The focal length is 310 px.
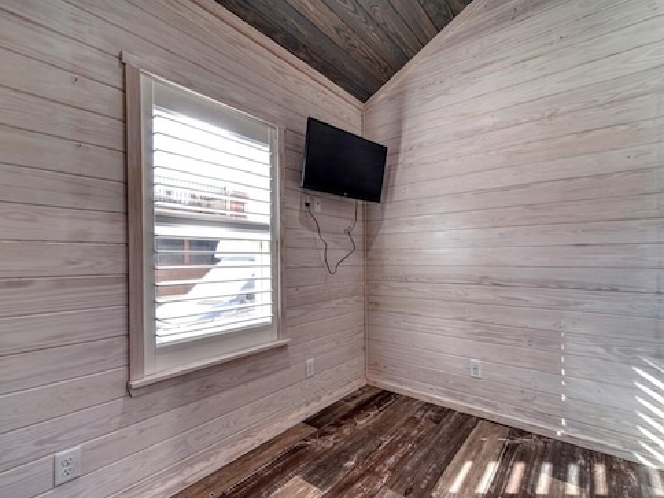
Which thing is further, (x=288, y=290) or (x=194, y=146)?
(x=288, y=290)

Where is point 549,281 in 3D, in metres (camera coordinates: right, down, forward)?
(1.37, 0.21, 1.84)

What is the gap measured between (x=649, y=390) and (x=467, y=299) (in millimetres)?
1066

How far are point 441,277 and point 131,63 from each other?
2182 millimetres

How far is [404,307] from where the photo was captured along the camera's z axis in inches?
100

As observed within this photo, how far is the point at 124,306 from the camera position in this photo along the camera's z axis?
145cm

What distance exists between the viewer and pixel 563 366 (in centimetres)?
178

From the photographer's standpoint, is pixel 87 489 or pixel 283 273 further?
pixel 283 273

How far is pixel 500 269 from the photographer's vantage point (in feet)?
6.71

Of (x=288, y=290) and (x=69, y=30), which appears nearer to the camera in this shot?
(x=69, y=30)

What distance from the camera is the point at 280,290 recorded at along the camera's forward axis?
2.09 metres

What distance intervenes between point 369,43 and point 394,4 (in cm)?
27

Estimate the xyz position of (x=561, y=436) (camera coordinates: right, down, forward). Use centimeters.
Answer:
(143, 117, 176)

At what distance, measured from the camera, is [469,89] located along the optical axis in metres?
2.24

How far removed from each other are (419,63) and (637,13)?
1311mm

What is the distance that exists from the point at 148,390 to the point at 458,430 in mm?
1841

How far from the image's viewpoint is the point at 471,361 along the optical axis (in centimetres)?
216

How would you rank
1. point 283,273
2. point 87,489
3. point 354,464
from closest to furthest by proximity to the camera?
point 87,489
point 354,464
point 283,273

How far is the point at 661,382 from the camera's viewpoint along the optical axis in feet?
4.88

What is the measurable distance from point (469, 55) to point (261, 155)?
5.45 ft

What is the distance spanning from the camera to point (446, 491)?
1437 mm

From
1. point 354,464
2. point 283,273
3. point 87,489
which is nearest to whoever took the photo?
point 87,489

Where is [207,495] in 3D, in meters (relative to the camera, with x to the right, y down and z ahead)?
(-0.60, 1.22, 1.52)
